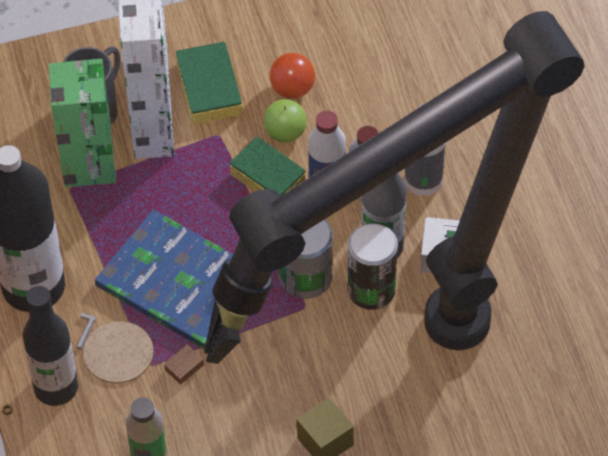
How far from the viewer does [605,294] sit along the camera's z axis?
3266 mm

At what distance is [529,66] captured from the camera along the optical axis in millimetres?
2771

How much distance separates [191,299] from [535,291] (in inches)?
18.51

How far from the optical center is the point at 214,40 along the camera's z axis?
351.2 centimetres

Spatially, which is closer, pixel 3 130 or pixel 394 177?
pixel 394 177

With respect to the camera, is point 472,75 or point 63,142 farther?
point 63,142

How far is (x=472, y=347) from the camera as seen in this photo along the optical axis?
321.6 cm

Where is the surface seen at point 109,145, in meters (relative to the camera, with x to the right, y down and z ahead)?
(-0.268, -0.113, 3.296)

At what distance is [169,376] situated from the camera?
320.1cm

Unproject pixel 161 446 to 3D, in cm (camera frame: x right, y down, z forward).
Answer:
(-18.4, 28.2, 309.1)

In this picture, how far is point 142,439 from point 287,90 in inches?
24.23

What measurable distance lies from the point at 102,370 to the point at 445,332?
462mm

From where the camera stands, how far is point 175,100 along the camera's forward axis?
11.328 ft

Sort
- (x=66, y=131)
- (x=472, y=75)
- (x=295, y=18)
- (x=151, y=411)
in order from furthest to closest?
(x=295, y=18) > (x=66, y=131) > (x=151, y=411) > (x=472, y=75)

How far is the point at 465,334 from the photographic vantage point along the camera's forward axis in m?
3.192

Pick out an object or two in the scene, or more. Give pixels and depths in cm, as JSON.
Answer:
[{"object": "ball", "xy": [292, 75], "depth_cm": 340.0}, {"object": "hex key", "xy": [86, 330], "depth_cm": 323.3}]

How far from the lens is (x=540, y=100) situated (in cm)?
282.8

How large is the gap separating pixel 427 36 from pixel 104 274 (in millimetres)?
619
